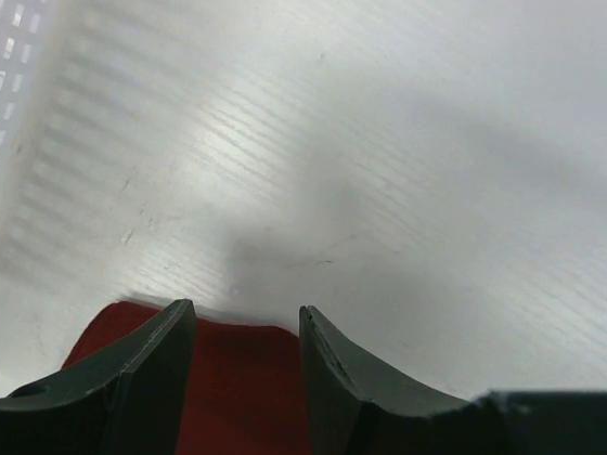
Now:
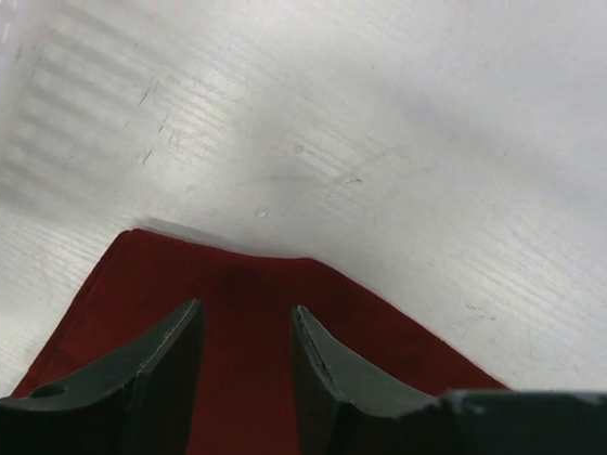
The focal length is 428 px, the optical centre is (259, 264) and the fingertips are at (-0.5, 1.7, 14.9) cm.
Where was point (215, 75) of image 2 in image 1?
[190, 164]
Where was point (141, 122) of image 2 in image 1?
[124, 206]
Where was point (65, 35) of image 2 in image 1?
[59, 131]
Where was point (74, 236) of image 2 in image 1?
[65, 307]
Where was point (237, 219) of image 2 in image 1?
[212, 295]
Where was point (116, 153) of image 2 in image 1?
[102, 233]
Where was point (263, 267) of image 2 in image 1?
[240, 333]
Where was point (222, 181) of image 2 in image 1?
[198, 260]
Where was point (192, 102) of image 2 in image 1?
[169, 189]
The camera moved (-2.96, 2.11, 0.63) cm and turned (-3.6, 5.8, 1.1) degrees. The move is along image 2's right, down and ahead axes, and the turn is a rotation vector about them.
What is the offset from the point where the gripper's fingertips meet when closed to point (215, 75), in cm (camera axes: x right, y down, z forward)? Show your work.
Same point in image 1: (190, 164)
Lens distortion: small
Without the rotation = (190, 164) rotated by (3.6, -5.8, -1.1) degrees = (141, 134)
Parallax in x = 141 − 215 = -74 px
Pixels from centre = 141 − 259 = -118 px
Depth = (focal length × move right − pixels from centre × move ahead) / parallax = (428 × (-2.96) − (-118) × 0.63) / (-74) = (-1266.88 − (-74.34)) / (-74) = -1192.54 / (-74) = 16.1 cm
Right of the camera = (x − centre x) × depth / focal length = (215 − 259) × 16.1 / 428 = -1.7 cm
Down from the camera = (y − centre y) × depth / focal length = (75 − 264) × 16.1 / 428 = -7.1 cm
Offset = (right, down, depth) − fingertips = (-1.7, -7.1, 16.1) − (-0.5, 1.7, 14.9) = (-1.2, -8.8, 1.2) cm
Would the fingertips close on that exact spot? no
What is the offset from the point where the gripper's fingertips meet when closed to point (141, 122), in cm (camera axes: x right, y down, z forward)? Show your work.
Same point in image 1: (124, 206)
Lens distortion: small
Without the rotation = (124, 206) rotated by (3.6, -5.8, -1.1) degrees = (71, 179)
Parallax in x = 71 − 141 = -70 px
Pixels from centre = 71 − 259 = -188 px
Depth = (focal length × move right − pixels from centre × move ahead) / parallax = (428 × (-2.96) − (-188) × 0.63) / (-70) = (-1266.88 − (-118.44)) / (-70) = -1148.44 / (-70) = 16.4 cm
Right of the camera = (x − centre x) × depth / focal length = (141 − 259) × 16.4 / 428 = -4.5 cm
Down from the camera = (y − centre y) × depth / focal length = (122 − 264) × 16.4 / 428 = -5.4 cm
Offset = (right, down, depth) − fingertips = (-4.5, -5.4, 16.4) − (-0.5, 1.7, 14.9) = (-4.0, -7.1, 1.5) cm
Would the fingertips close on that exact spot? no
